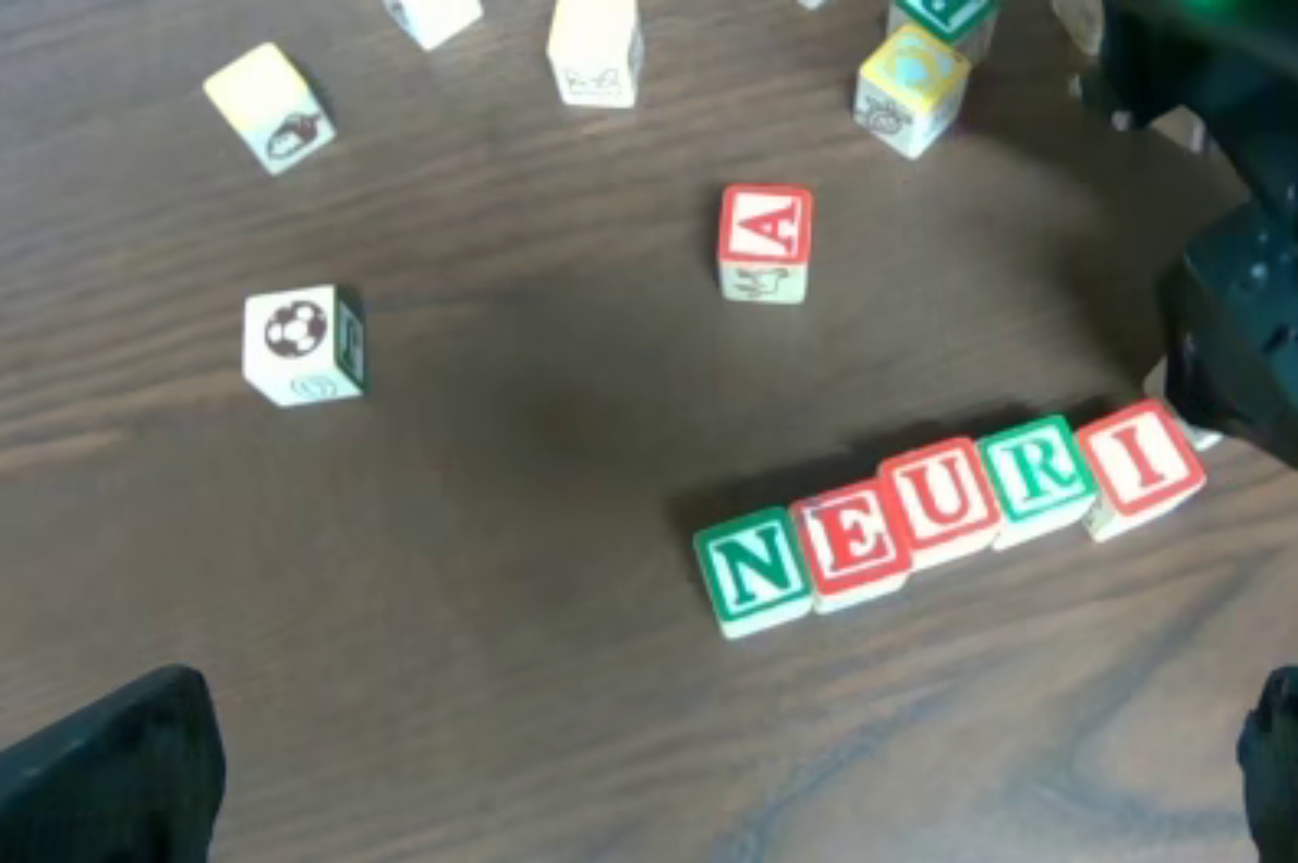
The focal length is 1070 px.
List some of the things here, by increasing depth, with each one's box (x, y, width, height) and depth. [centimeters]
- green letter block: [693, 510, 121, 127]; 31.3 cm
- red letter block: [791, 481, 121, 134]; 31.5 cm
- red letter block: [880, 438, 124, 131]; 32.0 cm
- green letter block: [981, 415, 118, 134]; 32.2 cm
- white soccer ball block: [242, 284, 127, 125]; 34.7 cm
- white soccer ball block: [716, 186, 98, 118]; 35.5 cm
- white soccer ball block: [853, 23, 118, 137]; 37.8 cm
- white soccer ball block: [203, 42, 134, 135]; 39.0 cm

